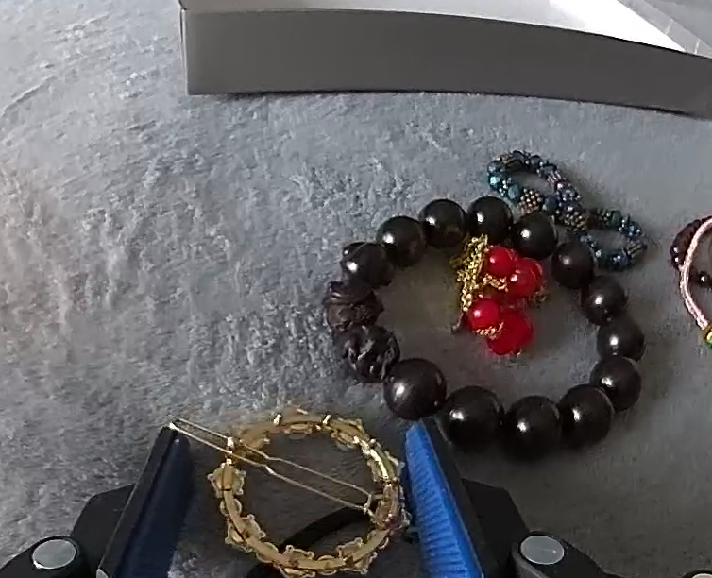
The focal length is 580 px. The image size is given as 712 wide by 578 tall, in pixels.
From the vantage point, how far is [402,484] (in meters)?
0.116

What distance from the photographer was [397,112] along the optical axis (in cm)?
22.5

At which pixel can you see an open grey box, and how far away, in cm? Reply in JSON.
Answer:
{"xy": [433, 59], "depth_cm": 22.6}

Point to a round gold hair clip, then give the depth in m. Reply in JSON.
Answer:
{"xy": [306, 495], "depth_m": 0.113}

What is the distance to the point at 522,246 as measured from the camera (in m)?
0.167

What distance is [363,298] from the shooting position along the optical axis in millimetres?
142

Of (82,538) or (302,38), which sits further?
(302,38)

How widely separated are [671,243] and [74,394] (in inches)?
7.90

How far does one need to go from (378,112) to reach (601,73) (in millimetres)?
116

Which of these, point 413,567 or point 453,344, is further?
point 453,344

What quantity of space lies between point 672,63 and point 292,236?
0.223 m

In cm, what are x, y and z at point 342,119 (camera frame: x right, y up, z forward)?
(-0.5, 6.5, 21.6)

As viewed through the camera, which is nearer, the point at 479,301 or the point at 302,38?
the point at 479,301

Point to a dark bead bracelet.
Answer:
(490, 328)

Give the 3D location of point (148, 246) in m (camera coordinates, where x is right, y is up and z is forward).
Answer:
(-0.058, 0.012, 0.157)

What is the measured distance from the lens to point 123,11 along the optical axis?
282mm

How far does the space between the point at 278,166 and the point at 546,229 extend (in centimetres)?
8.9

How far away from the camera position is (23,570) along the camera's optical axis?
6.3 centimetres

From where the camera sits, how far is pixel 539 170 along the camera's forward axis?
0.681 ft

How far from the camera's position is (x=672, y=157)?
0.795 ft
